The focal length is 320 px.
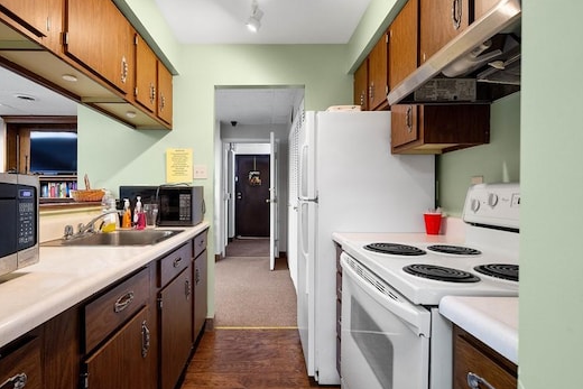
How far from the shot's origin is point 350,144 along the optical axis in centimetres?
196

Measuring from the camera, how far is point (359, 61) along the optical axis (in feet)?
8.00

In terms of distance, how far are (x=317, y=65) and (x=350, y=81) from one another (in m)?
0.30

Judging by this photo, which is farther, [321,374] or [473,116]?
[321,374]

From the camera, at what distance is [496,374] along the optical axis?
2.21 feet

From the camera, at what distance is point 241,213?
7.67 m

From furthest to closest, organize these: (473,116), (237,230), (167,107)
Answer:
1. (237,230)
2. (167,107)
3. (473,116)

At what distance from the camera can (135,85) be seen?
1.85 m

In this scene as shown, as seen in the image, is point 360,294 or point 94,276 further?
point 360,294

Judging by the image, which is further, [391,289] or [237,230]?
[237,230]

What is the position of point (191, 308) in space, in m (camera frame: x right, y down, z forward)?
(-0.66, 0.74, 2.05)

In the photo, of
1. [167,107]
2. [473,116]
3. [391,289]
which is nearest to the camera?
[391,289]

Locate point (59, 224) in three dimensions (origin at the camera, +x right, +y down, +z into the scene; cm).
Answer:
(-126, 16, 164)

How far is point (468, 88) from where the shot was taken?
4.38 ft

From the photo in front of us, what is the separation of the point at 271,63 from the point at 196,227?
1.49 meters

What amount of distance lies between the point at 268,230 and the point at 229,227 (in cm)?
116

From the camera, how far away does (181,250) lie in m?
1.81

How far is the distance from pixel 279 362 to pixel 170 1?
2.50 meters

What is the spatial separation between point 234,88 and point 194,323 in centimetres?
188

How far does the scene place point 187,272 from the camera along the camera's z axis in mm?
1976

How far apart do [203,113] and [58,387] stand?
220 cm

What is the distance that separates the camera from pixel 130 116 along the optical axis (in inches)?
85.0

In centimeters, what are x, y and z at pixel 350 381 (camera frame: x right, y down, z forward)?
(25, 82, 144)
